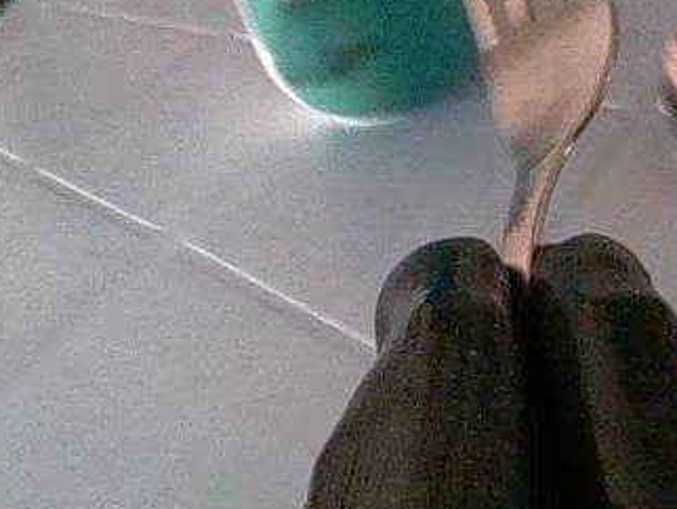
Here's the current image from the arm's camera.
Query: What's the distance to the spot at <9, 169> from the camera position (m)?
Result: 0.318 m
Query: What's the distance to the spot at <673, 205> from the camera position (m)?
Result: 0.184 m
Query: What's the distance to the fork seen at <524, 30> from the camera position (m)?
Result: 0.123 m
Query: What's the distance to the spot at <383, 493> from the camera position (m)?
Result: 0.062 m
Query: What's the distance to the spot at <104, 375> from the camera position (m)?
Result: 0.200 m
